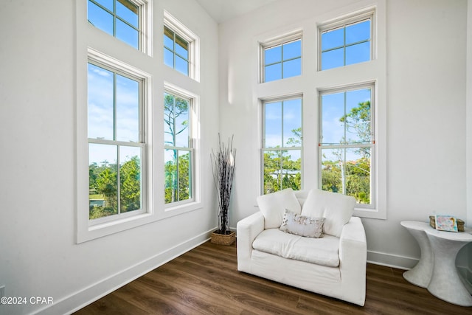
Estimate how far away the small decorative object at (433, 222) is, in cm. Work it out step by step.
Edge pixels: (429, 221), (464, 225)
Physical span ≈ 35.2 cm
Apparent span = √((464 - 429)² + (225 - 221)²) = 35 px
Focal length ≈ 210 px
Depth = focal length × physical span / apparent span = 210 × 35.2 / 35 = 211.2 cm
